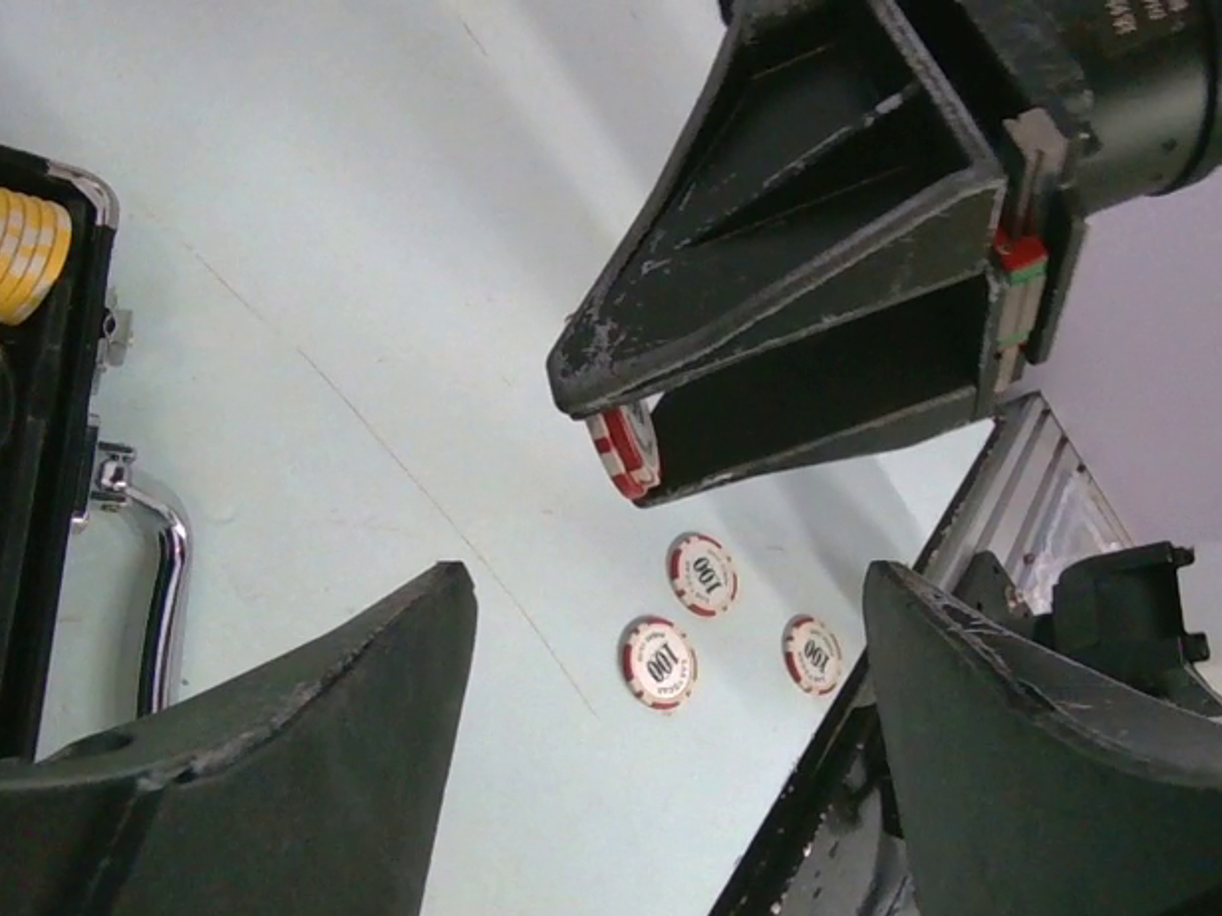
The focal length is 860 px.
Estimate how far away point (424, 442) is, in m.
0.347
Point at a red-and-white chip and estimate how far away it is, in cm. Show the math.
Location: (658, 656)
Endpoints: (634, 624), (682, 702)
Size in pixels = √((682 − 634)² + (702 − 624)²) = 92 px
Real size ≈ 4.2 cm
Depth = focal length × real size ÷ size in pixels = 860 × 4.2 ÷ 92 = 39.3 cm
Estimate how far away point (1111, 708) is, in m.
0.083
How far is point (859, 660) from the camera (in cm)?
47.9
